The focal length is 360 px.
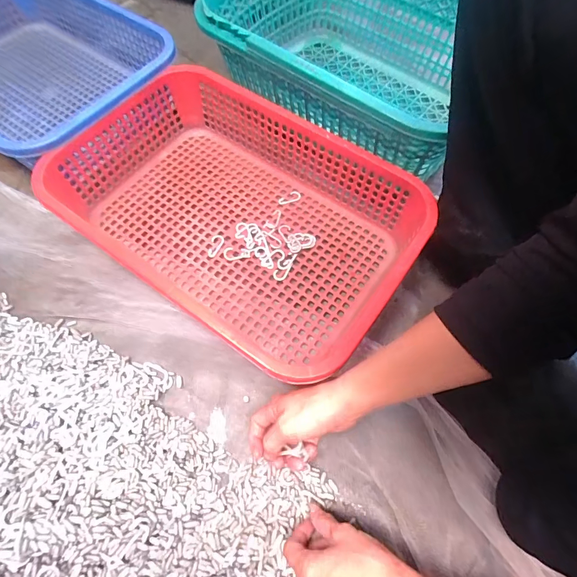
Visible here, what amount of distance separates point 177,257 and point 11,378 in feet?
0.788

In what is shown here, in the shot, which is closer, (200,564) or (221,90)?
(200,564)

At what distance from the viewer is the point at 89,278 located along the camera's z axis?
0.478 meters

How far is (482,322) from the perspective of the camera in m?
0.287

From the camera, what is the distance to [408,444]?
406 mm

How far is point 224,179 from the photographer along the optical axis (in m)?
0.576

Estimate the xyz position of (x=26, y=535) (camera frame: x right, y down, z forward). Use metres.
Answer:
(-0.231, 0.218, 0.319)

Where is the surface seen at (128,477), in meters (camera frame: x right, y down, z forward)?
(-0.166, 0.197, 0.376)

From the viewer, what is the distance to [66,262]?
1.628 ft

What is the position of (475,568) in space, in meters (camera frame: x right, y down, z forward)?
(0.175, 0.262, 0.338)

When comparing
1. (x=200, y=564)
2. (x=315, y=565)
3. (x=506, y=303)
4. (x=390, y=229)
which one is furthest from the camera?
(x=390, y=229)

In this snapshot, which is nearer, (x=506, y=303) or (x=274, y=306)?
(x=506, y=303)

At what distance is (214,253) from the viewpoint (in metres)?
0.518

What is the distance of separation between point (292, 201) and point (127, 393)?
13.83 inches

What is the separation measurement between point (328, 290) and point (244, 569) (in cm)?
32.8

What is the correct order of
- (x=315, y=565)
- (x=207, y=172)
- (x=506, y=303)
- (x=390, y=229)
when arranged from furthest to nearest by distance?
(x=207, y=172)
(x=390, y=229)
(x=315, y=565)
(x=506, y=303)

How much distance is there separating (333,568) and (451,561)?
0.399 feet

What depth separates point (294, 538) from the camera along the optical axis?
0.351 metres

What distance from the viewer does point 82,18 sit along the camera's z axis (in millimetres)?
644

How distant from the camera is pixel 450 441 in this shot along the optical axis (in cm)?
37.5

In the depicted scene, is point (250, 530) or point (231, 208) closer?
point (250, 530)

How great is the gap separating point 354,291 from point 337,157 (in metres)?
0.185

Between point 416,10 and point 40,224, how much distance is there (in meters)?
0.693
